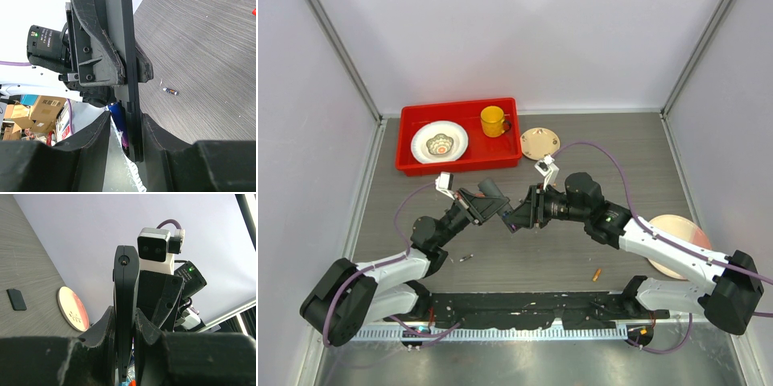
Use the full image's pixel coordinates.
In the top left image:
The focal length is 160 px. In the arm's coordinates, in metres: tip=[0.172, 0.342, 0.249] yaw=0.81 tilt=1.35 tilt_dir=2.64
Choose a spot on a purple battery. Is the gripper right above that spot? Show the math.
Purple battery: pixel (119, 120)
Where the gripper would land: (125, 114)
Error right in the image: about 0.001 m
Error up in the image: about -0.007 m
Image right, in the arm's axes = (cos(yaw), sin(yaw)) = (cos(0.81), sin(0.81)) = (0.689, 0.724)
Image up, in the arm's axes = (-sin(yaw), cos(yaw)) = (-0.724, 0.689)
Move = error right * image right + error up * image up = 0.001 * (0.689, 0.724) + (-0.007) * (-0.724, 0.689) = (0.006, -0.004) m
Target = tip + move = (0.172, 0.342) + (0.006, -0.004) = (0.178, 0.338) m
Distance to move = sqrt(0.006^2 + (-0.004)^2) = 0.007 m
Lined up (within 0.02 m)? 0.007 < 0.02, so yes
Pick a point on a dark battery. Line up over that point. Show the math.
Dark battery: pixel (170, 91)
Where the gripper would land: (125, 114)
Error right in the image: about -0.085 m, after correcting for the viewing angle (in raw pixels, the point is right of the landing spot)
Error up in the image: about 0.110 m
Image right, in the arm's axes = (cos(yaw), sin(yaw)) = (cos(0.81), sin(0.81)) = (0.689, 0.724)
Image up, in the arm's axes = (-sin(yaw), cos(yaw)) = (-0.724, 0.689)
Move = error right * image right + error up * image up = -0.085 * (0.689, 0.724) + 0.110 * (-0.724, 0.689) = (-0.138, 0.014) m
Target = tip + move = (0.172, 0.342) + (-0.138, 0.014) = (0.034, 0.356) m
Distance to move = sqrt((-0.138)^2 + 0.014^2) = 0.139 m
Lined up before the move (within 0.02 m)? 0.139 >= 0.02, so no
